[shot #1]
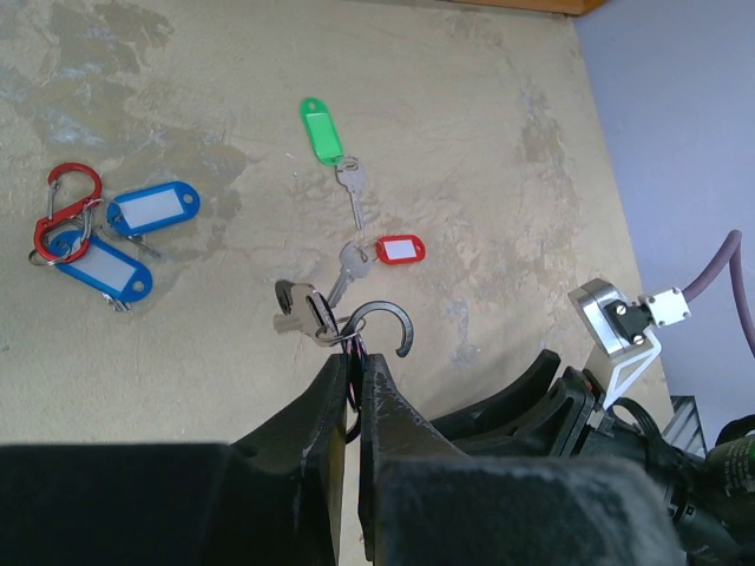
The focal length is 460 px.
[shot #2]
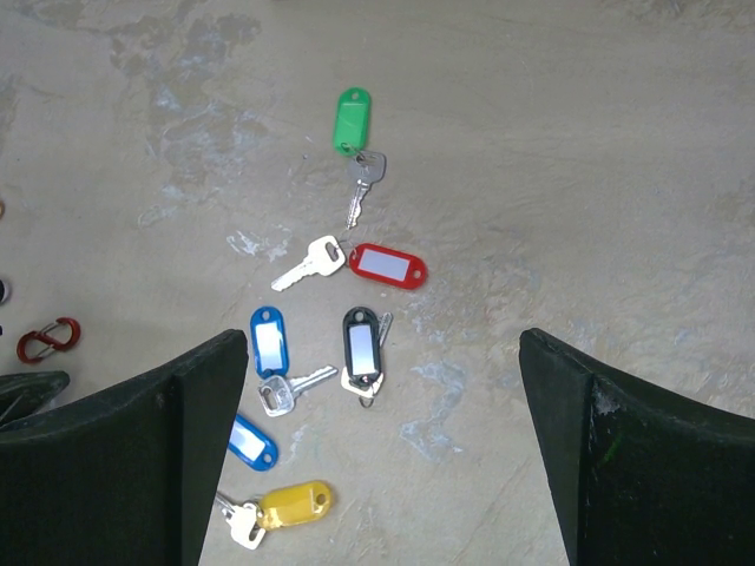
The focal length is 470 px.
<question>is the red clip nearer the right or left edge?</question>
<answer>left</answer>
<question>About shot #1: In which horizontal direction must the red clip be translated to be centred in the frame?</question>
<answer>right</answer>
